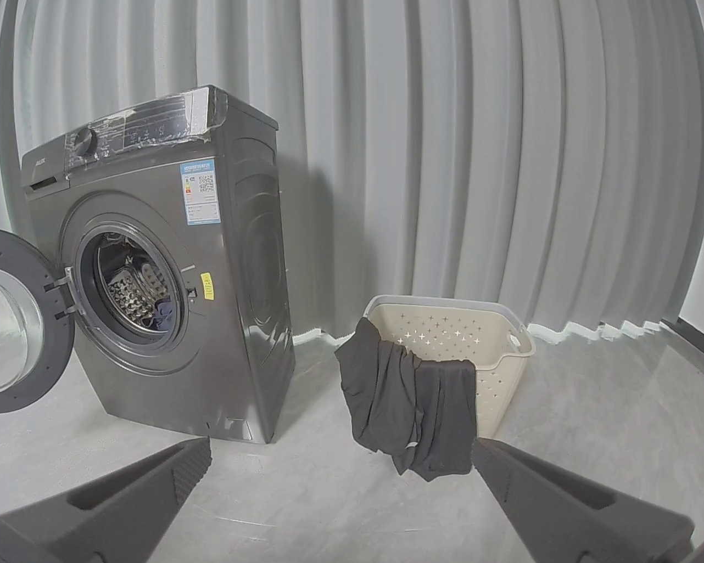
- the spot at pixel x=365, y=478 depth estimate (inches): 24
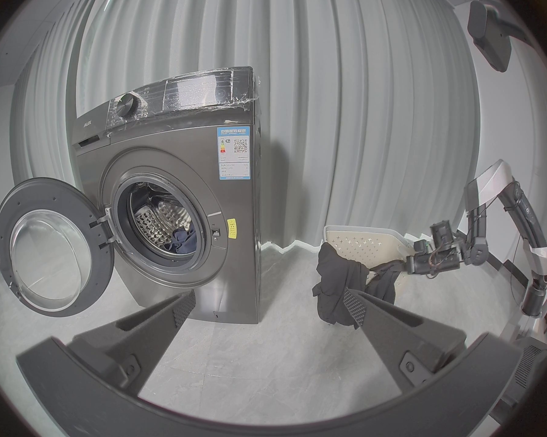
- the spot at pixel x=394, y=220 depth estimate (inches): 46
